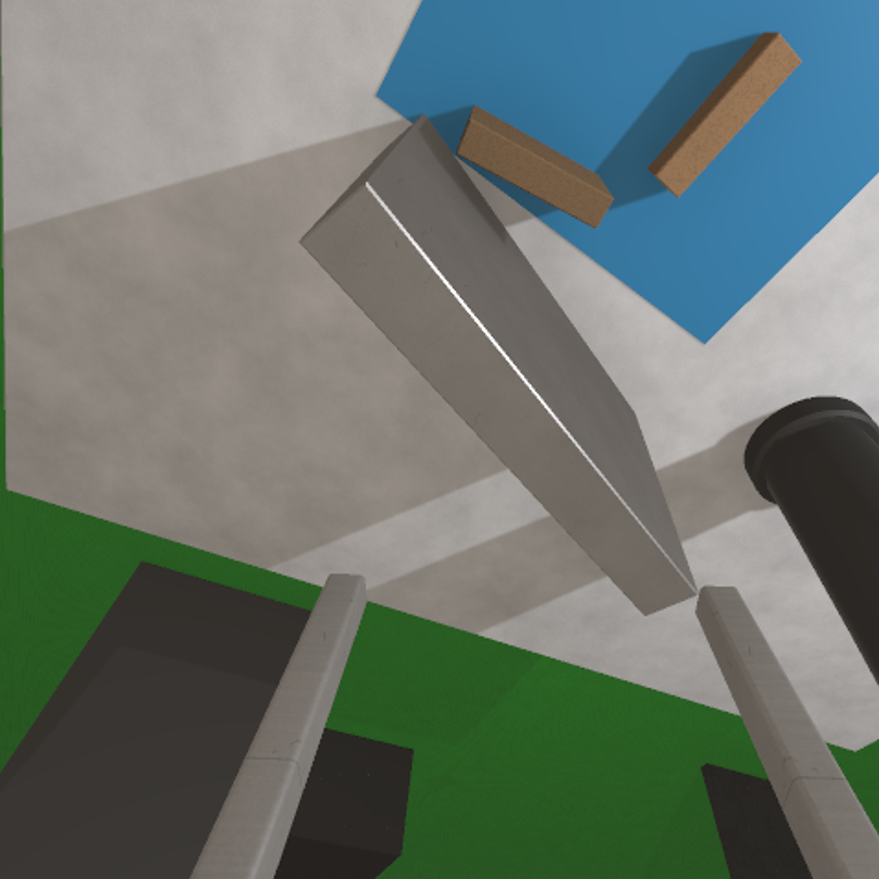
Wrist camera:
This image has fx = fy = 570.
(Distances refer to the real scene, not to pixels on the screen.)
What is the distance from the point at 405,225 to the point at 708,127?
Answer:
Roughly 0.193 metres.
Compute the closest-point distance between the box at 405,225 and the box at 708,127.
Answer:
Roughly 0.081 metres.
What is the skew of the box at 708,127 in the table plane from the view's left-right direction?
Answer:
Roughly 56°.
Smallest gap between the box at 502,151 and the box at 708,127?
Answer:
Roughly 0.026 metres.
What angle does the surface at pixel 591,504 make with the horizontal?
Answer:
Roughly 0°.
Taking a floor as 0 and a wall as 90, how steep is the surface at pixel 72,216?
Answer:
Roughly 0°.
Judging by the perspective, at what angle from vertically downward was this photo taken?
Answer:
Roughly 36°.
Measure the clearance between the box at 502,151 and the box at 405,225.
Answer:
Roughly 0.009 metres.
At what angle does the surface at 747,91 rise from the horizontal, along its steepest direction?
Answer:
Roughly 1°.
